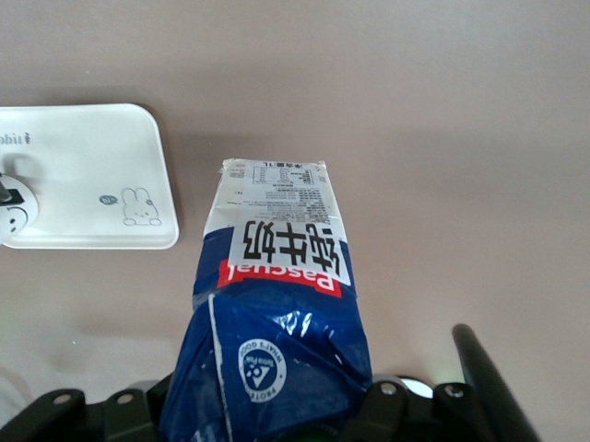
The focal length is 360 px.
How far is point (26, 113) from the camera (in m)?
0.476
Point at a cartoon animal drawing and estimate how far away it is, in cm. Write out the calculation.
Position in the image: (140, 211)
Endpoints: (123, 206), (154, 206)
Size in the image = 154 − 123 = 31 px
Physical size ≈ 4.8 cm
Distance = focal length × physical size ÷ size in the image = 360 × 4.8 ÷ 31 = 55.7 cm
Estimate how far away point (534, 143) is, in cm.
46.2
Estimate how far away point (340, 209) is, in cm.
52.2
